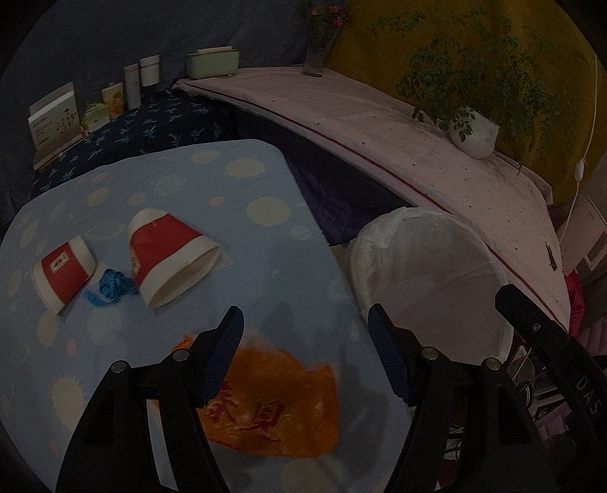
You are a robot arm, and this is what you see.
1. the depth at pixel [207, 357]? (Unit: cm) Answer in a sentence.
Seen from the camera, pixel [207, 357] lies at a depth of 7.3 cm.
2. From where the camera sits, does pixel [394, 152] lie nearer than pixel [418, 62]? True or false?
true
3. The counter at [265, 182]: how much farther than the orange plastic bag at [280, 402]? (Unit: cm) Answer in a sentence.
The offset in depth of the counter at [265, 182] relative to the orange plastic bag at [280, 402] is 18.9 cm.
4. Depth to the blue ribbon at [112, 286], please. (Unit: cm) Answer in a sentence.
Measured from the camera, the blue ribbon at [112, 286] is 16.5 cm away.
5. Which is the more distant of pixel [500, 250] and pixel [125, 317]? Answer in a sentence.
Checking pixel [500, 250] against pixel [125, 317], the farther from the camera turns out to be pixel [500, 250].
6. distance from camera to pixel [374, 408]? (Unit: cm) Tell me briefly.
Pixel [374, 408] lies at roughly 15.6 cm from the camera.
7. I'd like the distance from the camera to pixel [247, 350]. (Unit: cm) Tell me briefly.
Pixel [247, 350] has a depth from the camera of 15.4 cm.
